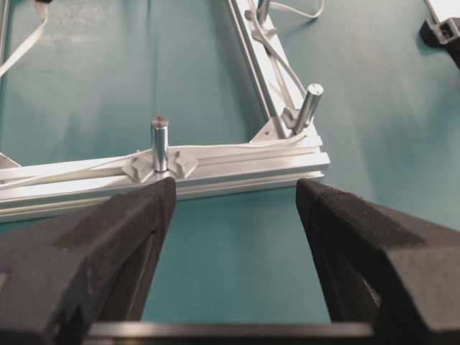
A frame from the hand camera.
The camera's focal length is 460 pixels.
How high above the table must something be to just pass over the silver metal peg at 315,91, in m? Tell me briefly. It reaches 0.082 meters.
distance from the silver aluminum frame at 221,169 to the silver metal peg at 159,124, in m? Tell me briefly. The distance is about 0.073 meters.
